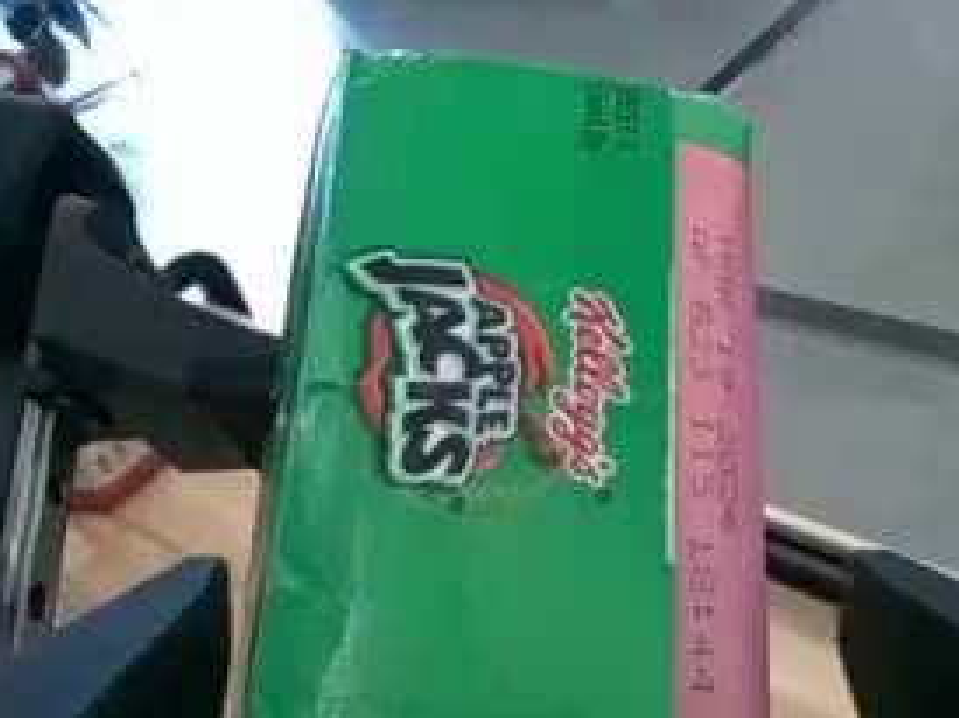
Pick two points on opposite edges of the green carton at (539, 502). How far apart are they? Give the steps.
Physical size ≈ 4.5 cm
Opposite edges: (270, 477), (761, 523)
Size in the image = √((761 - 270)² + (523 - 477)²) = 493 px
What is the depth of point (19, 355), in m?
0.200
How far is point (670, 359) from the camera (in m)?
0.107
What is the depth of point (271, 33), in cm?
354.5
